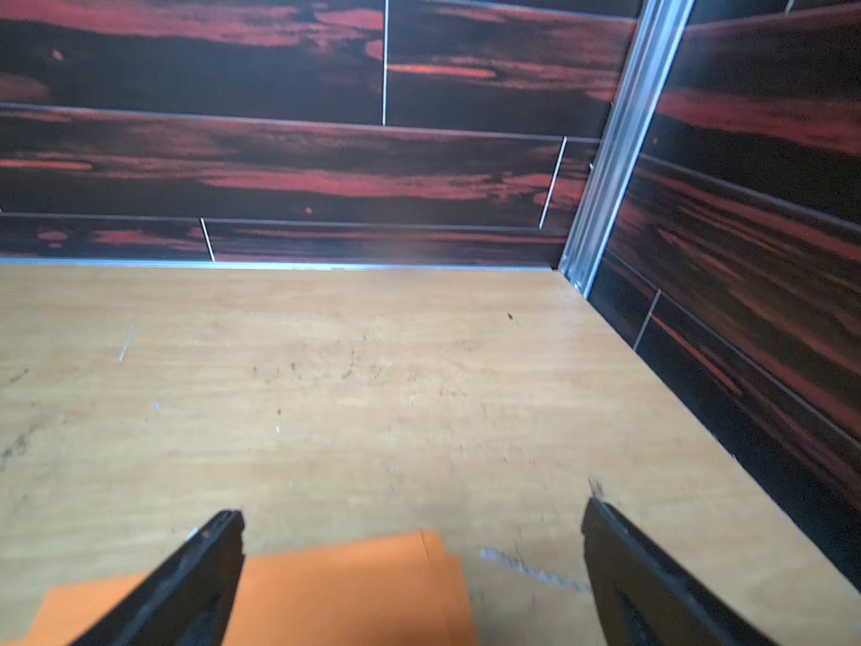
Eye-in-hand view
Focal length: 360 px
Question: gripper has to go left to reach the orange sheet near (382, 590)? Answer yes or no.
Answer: Yes

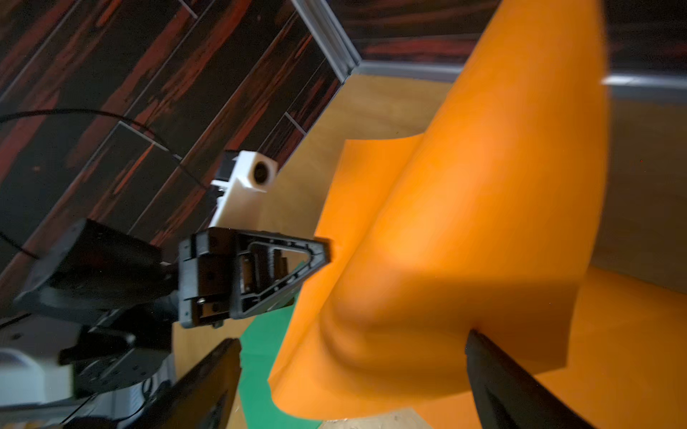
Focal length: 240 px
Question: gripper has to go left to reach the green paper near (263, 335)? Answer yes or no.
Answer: Yes

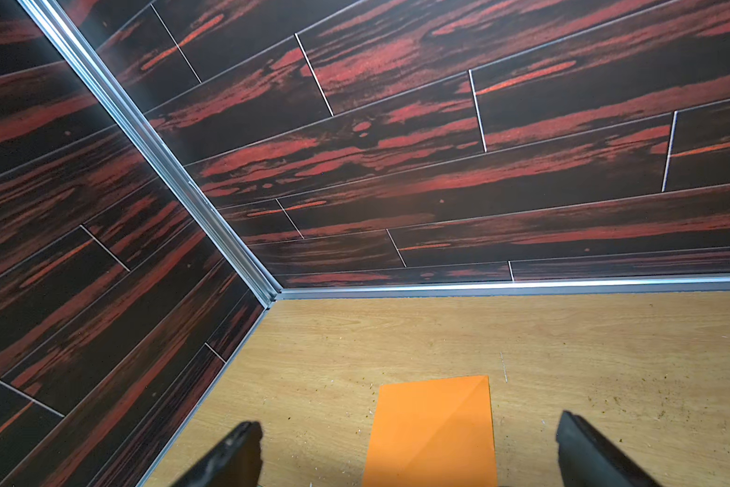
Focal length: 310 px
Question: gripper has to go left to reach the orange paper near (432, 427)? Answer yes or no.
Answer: No

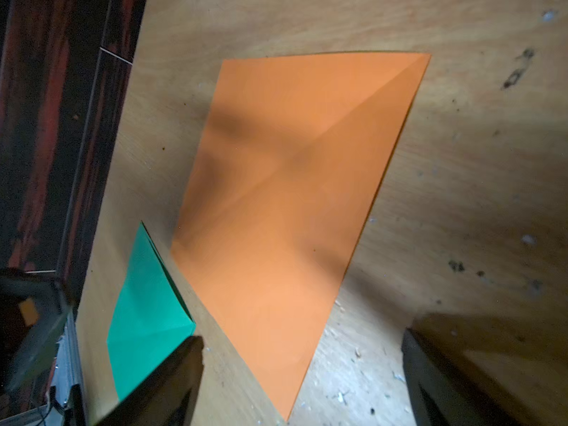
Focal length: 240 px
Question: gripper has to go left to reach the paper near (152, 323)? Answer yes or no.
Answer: Yes

